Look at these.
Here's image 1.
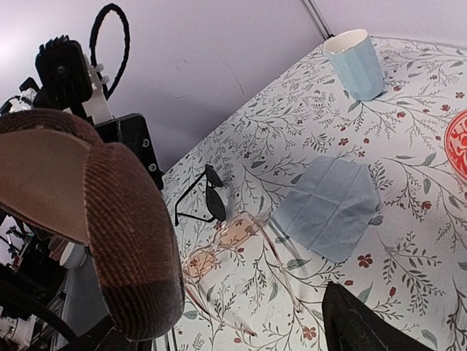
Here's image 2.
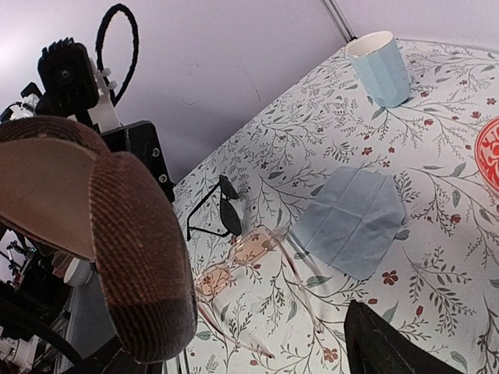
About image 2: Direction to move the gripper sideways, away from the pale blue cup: left.
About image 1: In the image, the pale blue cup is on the right.
